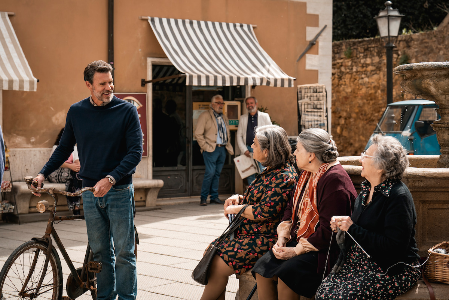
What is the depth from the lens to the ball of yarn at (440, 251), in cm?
325.0
